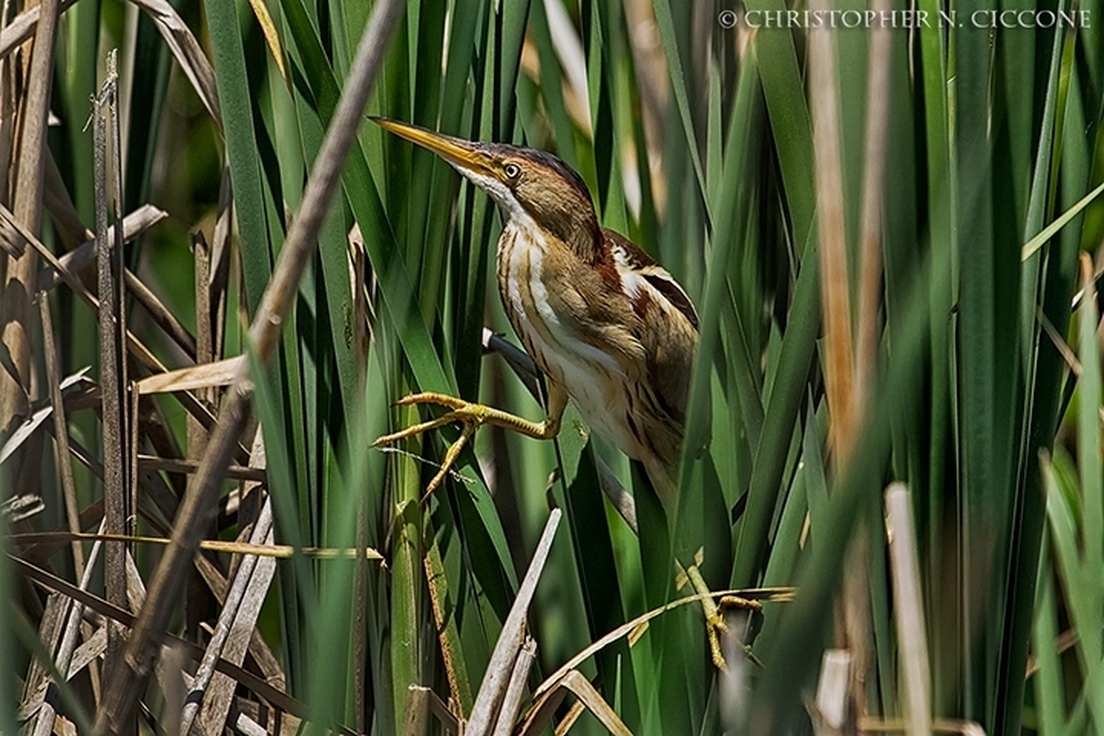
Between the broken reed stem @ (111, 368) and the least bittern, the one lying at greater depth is the least bittern.
